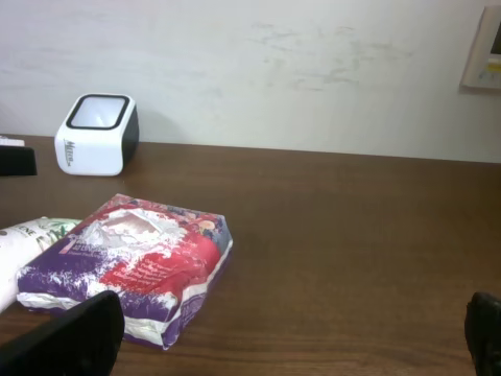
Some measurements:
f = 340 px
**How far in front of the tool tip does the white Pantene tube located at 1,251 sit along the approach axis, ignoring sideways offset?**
14.6 cm

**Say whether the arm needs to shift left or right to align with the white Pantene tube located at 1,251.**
left

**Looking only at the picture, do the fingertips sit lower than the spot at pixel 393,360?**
no

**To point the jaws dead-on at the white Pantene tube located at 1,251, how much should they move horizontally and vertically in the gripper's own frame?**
left by 22.8 cm and down by 8.5 cm

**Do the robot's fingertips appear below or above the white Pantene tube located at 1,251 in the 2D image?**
below

